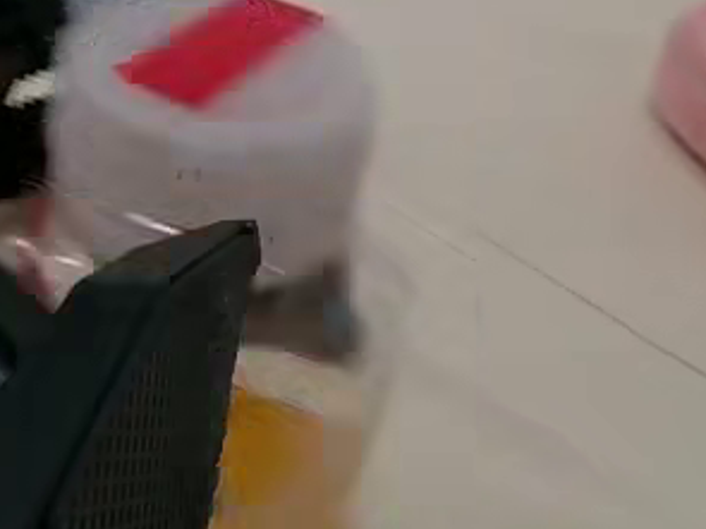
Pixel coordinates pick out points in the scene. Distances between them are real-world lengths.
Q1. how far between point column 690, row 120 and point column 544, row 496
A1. 8.6 inches

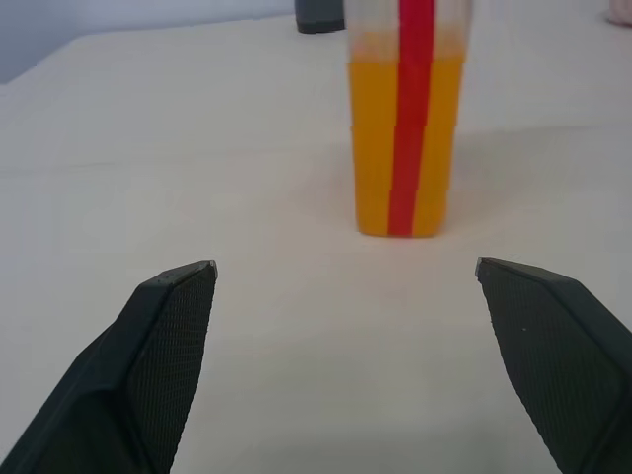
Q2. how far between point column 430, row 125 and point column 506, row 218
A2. 2.5 inches

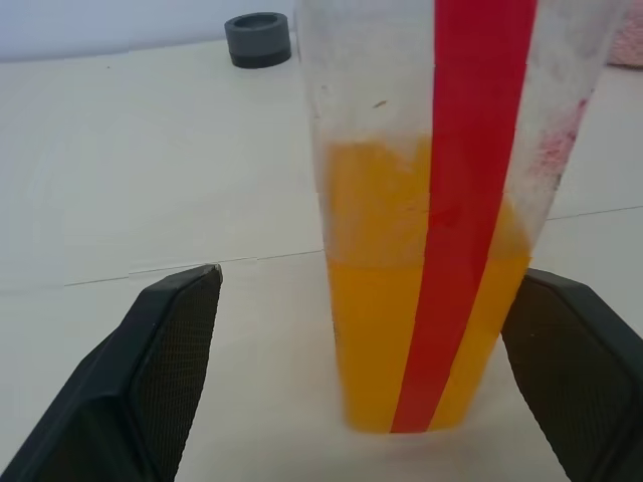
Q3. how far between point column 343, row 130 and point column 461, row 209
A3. 0.9 inches

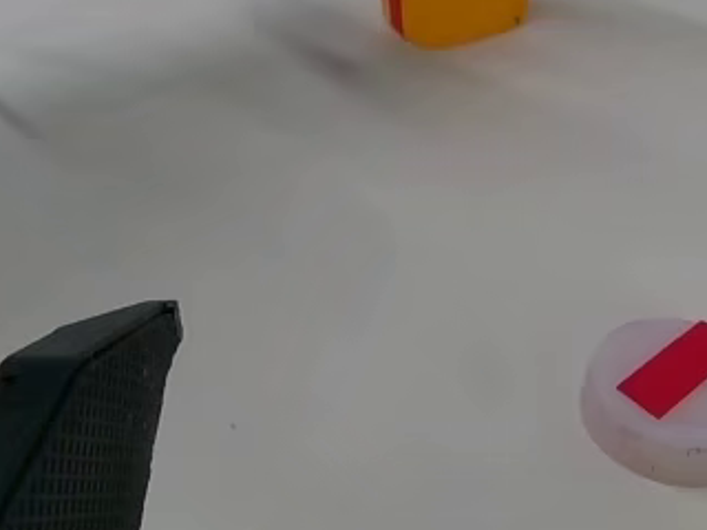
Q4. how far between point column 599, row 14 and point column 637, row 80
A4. 2.2 inches

